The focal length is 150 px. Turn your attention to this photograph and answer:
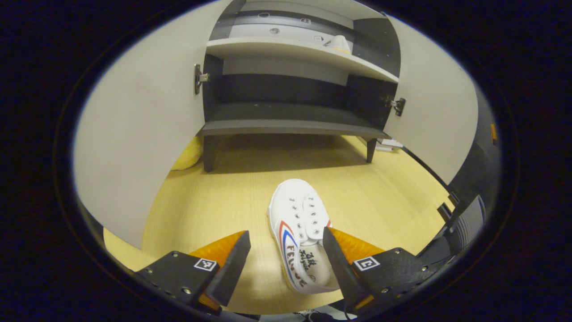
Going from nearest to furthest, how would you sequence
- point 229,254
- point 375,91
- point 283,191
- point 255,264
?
point 229,254 → point 255,264 → point 283,191 → point 375,91

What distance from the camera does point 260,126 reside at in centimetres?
24.2

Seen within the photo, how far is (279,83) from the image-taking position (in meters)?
0.422

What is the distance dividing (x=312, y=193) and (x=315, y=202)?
2.2 cm

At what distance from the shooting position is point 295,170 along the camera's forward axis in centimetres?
33.8

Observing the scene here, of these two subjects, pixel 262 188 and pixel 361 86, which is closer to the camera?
pixel 262 188

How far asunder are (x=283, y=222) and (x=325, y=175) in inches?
7.55

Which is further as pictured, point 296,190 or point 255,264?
point 296,190

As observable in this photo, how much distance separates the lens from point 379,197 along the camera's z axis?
0.282 meters

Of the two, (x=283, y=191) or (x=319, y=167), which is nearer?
(x=283, y=191)

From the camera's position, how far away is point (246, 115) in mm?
291

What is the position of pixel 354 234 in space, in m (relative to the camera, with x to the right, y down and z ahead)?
(0.122, 0.146, 0.202)

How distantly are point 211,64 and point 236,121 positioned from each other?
0.173 m

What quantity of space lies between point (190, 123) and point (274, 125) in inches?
5.72

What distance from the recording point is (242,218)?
0.709ft

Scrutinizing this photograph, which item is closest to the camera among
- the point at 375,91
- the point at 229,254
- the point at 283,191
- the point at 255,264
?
the point at 229,254

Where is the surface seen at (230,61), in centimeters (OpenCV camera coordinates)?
(-18.7, -38.9, 34.2)

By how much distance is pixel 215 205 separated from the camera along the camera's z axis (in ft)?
0.749

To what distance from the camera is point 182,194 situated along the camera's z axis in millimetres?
232

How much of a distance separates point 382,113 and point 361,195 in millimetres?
285

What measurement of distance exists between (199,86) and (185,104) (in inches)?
2.14

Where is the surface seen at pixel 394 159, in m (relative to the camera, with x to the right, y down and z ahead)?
(0.442, -0.008, 0.455)

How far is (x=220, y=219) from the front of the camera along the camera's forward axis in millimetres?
206
